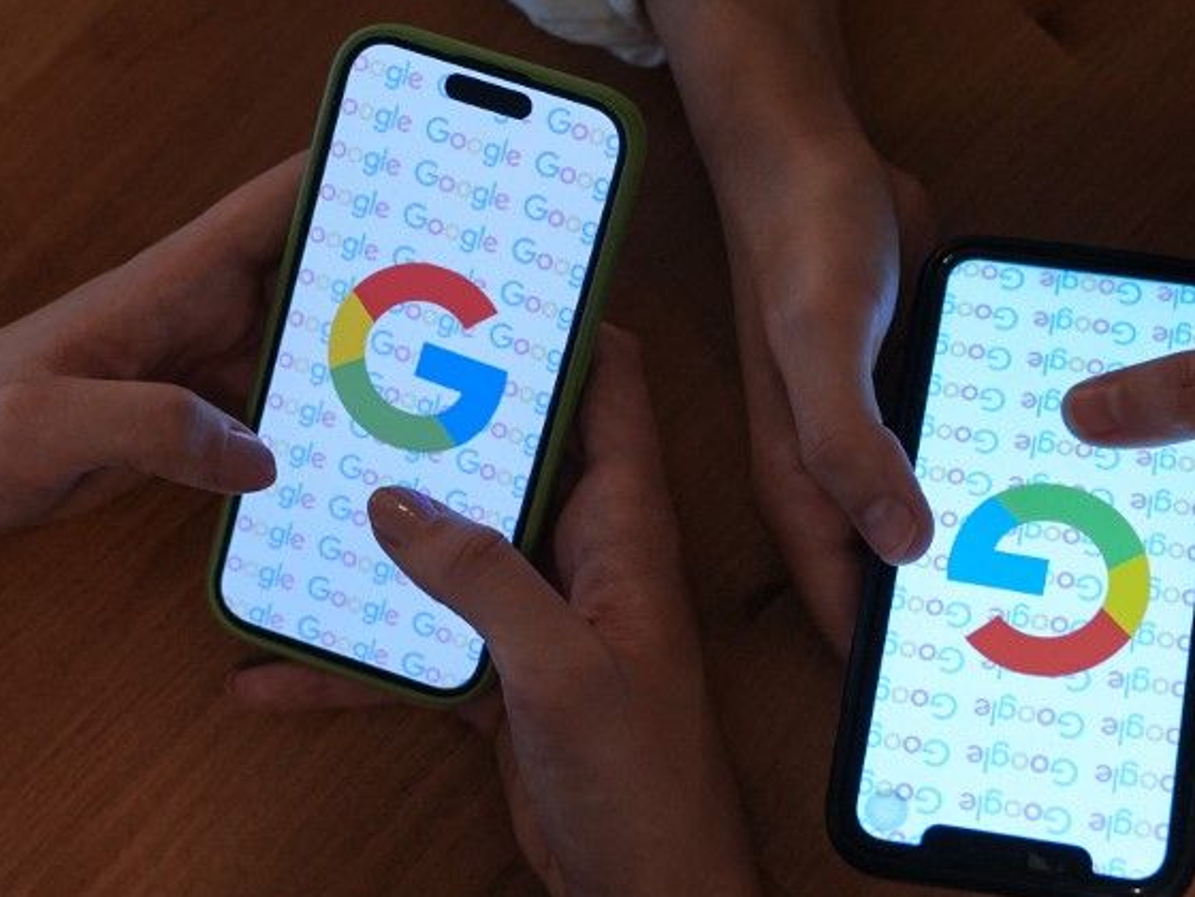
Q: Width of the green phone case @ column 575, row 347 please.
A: The green phone case @ column 575, row 347 has a width of 0.075 metres.
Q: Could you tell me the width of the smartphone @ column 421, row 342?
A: For the smartphone @ column 421, row 342, the width is 0.075 metres.
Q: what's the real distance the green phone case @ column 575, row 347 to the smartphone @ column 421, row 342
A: Going straight from the green phone case @ column 575, row 347 to the smartphone @ column 421, row 342 covers 0.037 metres.
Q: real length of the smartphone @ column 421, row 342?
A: Along its longest axis, the smartphone @ column 421, row 342 measures 0.151 metres.
